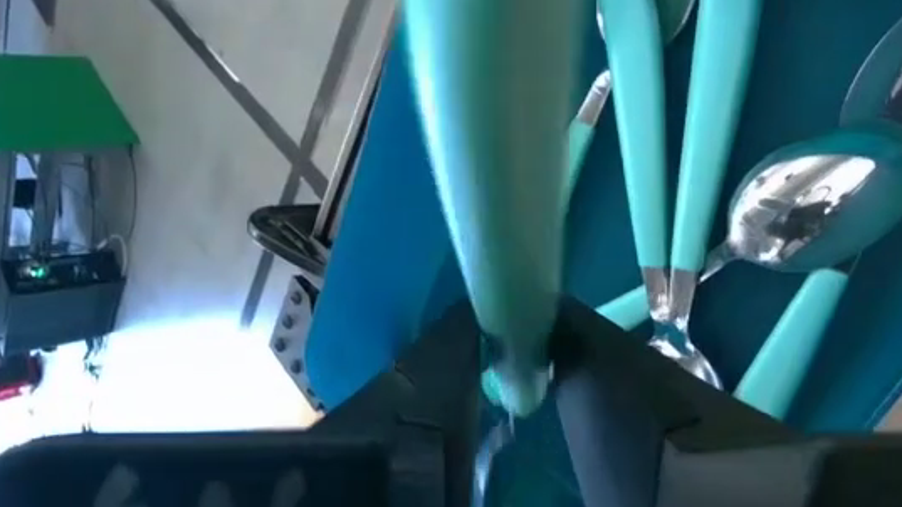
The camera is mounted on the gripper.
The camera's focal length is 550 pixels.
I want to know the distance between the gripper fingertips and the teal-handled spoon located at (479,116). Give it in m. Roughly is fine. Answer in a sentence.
Distance from the claw tips to the teal-handled spoon located at (479,116) is estimated at 0.06 m.

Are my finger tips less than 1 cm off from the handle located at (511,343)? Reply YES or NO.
NO

